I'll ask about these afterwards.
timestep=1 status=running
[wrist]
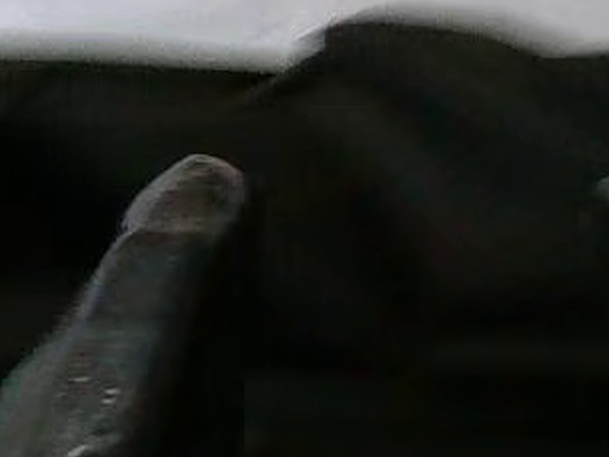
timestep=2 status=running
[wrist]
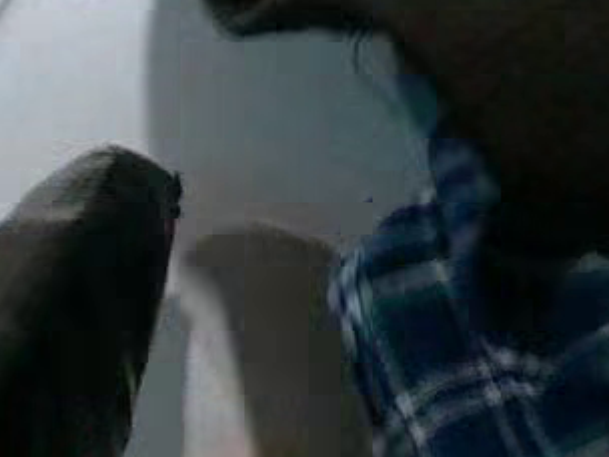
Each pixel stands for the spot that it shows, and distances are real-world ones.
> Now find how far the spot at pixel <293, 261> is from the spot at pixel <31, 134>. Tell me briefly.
Straight line: 44 mm.
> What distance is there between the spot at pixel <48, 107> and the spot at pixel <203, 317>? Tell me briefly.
The distance is about 41 mm.
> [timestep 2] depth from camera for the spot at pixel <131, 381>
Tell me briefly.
89 mm or so.
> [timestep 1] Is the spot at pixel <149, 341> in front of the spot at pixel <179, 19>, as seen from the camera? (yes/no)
yes
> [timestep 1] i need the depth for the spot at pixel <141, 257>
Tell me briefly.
Around 74 mm.
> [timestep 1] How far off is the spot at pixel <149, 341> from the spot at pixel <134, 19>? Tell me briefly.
Around 265 mm, point to point.
